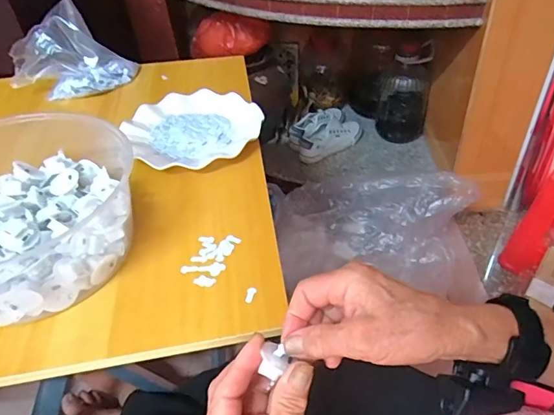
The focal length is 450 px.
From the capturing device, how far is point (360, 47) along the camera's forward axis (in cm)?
143.0

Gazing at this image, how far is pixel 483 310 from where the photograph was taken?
0.303 meters

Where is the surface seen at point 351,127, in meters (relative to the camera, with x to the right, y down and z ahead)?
(0.248, -0.265, 1.456)

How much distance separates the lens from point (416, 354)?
28.7 cm

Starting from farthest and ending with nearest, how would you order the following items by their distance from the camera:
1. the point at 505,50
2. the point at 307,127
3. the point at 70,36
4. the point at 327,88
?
the point at 327,88, the point at 307,127, the point at 505,50, the point at 70,36

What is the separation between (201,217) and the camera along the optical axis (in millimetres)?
523

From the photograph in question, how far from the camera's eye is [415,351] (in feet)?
0.939

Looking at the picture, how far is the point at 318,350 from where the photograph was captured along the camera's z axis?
1.009ft

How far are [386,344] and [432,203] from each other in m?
0.728

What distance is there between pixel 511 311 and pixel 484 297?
80.7cm

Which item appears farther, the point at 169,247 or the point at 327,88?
the point at 327,88

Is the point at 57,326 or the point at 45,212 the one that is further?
the point at 45,212

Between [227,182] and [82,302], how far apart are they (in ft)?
0.675

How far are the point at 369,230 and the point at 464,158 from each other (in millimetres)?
398

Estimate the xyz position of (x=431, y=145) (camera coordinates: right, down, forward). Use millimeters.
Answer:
(498, -199, 1388)

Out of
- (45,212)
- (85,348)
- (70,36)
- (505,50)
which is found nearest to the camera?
(85,348)

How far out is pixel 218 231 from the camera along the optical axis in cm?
50.6

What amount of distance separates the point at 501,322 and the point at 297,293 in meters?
0.147

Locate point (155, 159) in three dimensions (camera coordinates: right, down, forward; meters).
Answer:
(-0.157, -0.063, 0.602)

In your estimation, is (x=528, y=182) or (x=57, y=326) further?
(x=528, y=182)

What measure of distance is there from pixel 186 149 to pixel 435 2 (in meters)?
0.656

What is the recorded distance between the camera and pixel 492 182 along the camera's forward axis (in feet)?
3.990

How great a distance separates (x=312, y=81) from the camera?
5.344 ft
